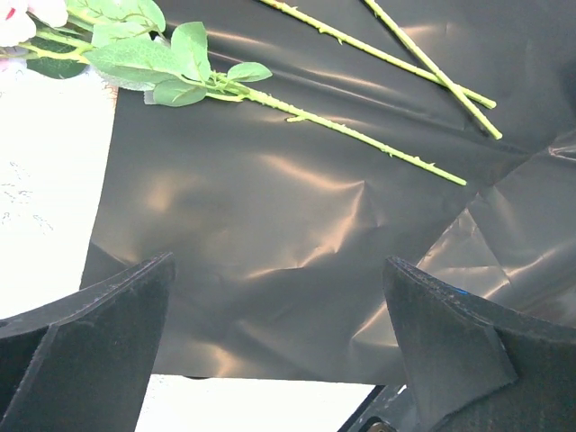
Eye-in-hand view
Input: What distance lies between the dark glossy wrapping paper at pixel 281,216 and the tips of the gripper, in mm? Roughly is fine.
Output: Approximately 151 millimeters.
